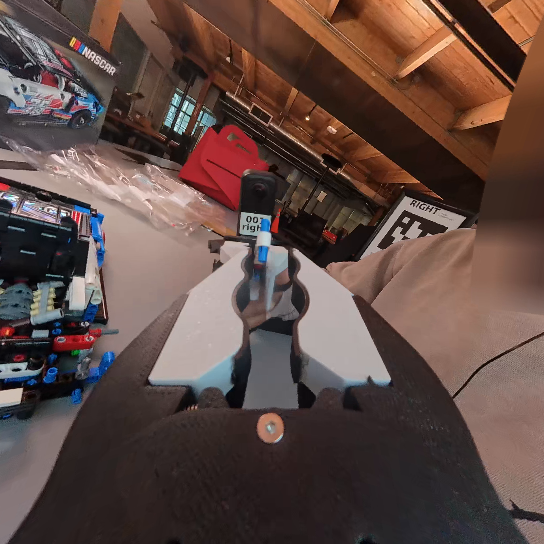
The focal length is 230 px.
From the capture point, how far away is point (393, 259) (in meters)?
0.398

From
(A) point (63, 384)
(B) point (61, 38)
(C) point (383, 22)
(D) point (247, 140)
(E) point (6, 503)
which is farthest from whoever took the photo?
(C) point (383, 22)

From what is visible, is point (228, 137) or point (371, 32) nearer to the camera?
point (228, 137)

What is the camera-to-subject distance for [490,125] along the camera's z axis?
11.420ft

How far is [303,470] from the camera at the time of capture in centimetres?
4.4

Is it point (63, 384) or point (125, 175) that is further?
point (125, 175)

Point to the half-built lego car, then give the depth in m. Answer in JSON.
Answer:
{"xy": [44, 265], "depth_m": 0.172}

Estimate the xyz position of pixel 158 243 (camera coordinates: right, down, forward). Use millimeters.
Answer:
(-220, -55, 442)

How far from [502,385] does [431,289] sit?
0.419ft

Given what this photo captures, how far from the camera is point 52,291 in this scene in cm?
18.2

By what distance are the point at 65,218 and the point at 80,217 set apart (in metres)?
0.075

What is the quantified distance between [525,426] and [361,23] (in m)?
4.666

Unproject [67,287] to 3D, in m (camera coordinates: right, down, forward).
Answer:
(-0.180, 0.013, 0.200)

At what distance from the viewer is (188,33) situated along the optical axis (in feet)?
15.335

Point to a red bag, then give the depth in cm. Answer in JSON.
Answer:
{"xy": [223, 165], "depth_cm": 98.2}

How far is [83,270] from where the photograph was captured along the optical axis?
200 millimetres

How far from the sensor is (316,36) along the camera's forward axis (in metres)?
3.096

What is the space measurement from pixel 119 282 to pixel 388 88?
450.4 cm

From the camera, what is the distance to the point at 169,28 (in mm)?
4596
